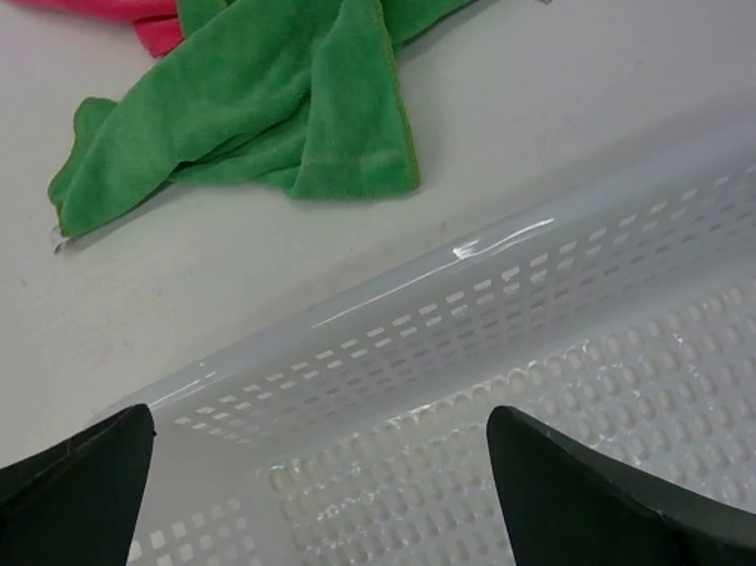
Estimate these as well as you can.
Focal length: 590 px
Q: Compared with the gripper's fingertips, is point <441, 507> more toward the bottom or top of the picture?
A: bottom
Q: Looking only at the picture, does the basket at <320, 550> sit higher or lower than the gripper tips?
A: lower
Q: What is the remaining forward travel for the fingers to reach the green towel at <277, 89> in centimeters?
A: 21.3 centimeters
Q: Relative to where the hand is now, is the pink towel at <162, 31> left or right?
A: left
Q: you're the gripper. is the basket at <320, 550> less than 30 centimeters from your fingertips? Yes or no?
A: yes
